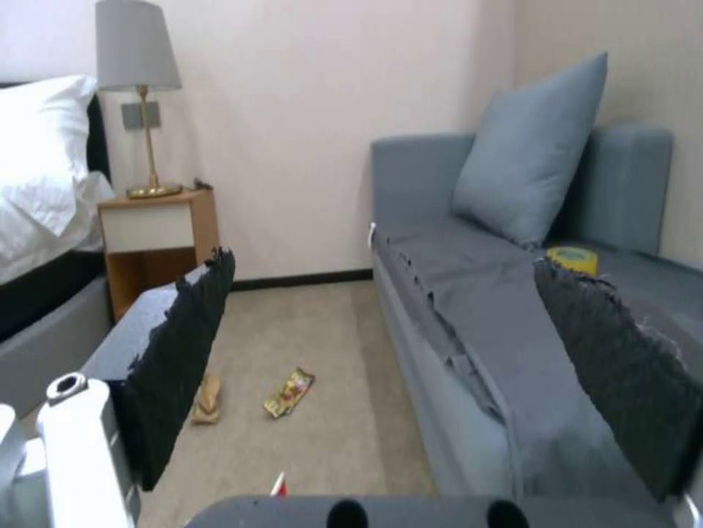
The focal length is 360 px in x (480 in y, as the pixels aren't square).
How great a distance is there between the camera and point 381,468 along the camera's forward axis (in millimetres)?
899

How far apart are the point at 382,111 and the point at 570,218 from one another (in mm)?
967

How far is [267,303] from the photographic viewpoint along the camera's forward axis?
5.917 ft

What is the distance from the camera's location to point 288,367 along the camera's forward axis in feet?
4.276

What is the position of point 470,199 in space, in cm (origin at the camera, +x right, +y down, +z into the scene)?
(49.4, -20.8, 149.9)

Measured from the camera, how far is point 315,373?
1.260 m

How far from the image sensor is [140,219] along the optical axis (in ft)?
4.972

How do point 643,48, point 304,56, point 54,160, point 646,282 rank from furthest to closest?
point 304,56 > point 54,160 > point 643,48 > point 646,282

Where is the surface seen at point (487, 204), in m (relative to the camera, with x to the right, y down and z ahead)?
(0.512, -0.172, 1.359)

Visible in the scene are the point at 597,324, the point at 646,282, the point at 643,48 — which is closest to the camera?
the point at 597,324

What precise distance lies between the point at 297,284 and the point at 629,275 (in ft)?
4.833

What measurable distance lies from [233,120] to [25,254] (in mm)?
950

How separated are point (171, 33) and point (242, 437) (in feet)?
4.872

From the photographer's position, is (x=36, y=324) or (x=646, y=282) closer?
(x=646, y=282)

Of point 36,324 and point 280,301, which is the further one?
point 280,301

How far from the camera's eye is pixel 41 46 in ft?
5.416

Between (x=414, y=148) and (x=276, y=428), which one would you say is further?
(x=414, y=148)

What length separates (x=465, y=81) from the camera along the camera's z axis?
184.0cm

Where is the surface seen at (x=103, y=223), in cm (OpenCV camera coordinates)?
(-105.6, -13.4, 150.5)

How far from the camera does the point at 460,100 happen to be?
6.091 ft

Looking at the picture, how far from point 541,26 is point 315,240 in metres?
1.312

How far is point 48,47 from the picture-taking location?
1.654 m

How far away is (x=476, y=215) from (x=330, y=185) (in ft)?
2.552
